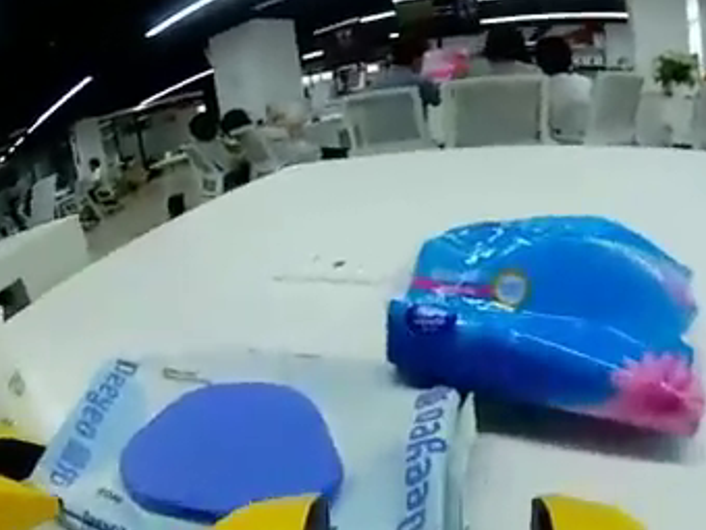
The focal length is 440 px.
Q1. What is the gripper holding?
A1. Nothing that can be seen

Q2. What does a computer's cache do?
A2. It keeps recently or often used data close at hand so it can be fetched faster.

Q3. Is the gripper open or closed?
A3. Open

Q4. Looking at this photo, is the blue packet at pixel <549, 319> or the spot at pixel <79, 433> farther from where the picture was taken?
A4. The spot at pixel <79, 433>.

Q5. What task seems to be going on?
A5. Probably picking up or sorting packs on a table

